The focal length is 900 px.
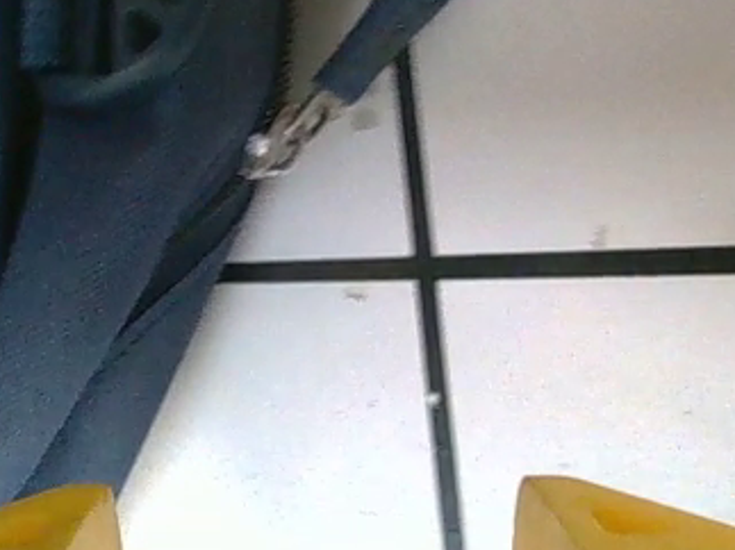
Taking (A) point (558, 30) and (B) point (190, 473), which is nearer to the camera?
(A) point (558, 30)

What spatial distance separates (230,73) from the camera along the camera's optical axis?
12.2cm

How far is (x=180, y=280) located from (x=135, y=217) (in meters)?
0.026

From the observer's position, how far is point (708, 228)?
0.420 ft

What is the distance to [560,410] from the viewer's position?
0.143 metres

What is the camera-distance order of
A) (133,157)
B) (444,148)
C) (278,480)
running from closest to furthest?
(133,157)
(444,148)
(278,480)

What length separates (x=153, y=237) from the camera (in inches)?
5.03

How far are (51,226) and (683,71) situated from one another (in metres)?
0.092

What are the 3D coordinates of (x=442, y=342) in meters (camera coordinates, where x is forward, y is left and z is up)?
(0.151, -0.012, -0.011)

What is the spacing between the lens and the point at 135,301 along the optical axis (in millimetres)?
138

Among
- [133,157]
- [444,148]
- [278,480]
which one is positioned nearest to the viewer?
[133,157]

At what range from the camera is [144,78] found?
0.377ft

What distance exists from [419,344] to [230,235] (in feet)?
0.121

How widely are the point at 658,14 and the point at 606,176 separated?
0.024 metres

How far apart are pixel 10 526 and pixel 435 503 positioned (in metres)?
0.090

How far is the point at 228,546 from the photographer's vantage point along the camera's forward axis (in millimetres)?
181

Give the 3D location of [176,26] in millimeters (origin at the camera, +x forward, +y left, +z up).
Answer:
(113, 25, 32)

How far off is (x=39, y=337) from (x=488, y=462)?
0.074m

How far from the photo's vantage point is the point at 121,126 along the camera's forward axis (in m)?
0.120

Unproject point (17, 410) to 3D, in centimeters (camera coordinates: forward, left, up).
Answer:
(13.5, 5.3, -2.1)

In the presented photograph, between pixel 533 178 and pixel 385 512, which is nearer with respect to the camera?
pixel 533 178

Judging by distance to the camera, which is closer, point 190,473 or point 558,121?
point 558,121

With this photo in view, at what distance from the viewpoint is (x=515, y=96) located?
13.7cm
